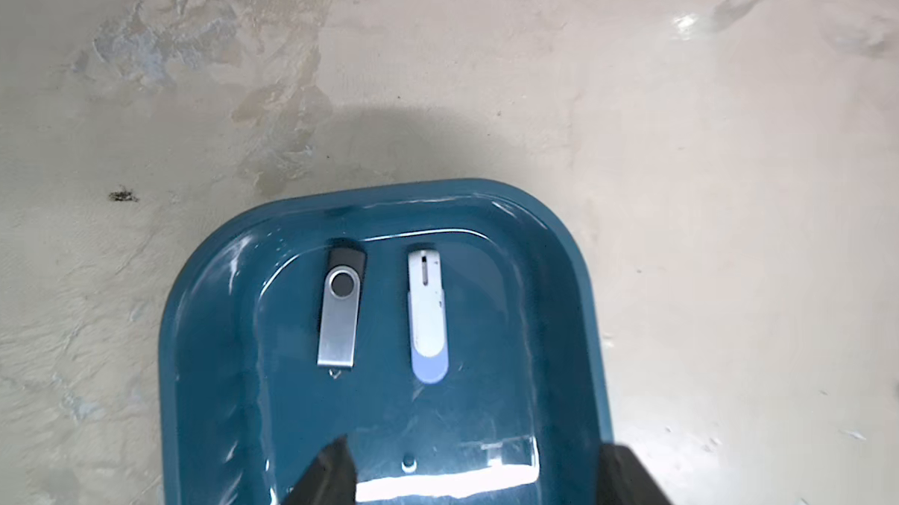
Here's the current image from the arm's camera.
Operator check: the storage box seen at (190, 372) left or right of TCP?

Pretty sure it's left.

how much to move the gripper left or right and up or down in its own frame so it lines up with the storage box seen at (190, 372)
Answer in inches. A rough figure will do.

The alignment correction needed for the storage box seen at (190, 372) in gripper coordinates is 4 in left and 2 in down.

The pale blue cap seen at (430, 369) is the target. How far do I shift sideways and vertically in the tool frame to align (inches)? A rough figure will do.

The gripper should go 1 in left and 4 in down.

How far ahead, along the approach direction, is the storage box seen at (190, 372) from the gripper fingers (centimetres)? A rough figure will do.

Around 8 cm to go.

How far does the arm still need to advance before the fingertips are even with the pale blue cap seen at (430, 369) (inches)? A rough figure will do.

5 in forward.

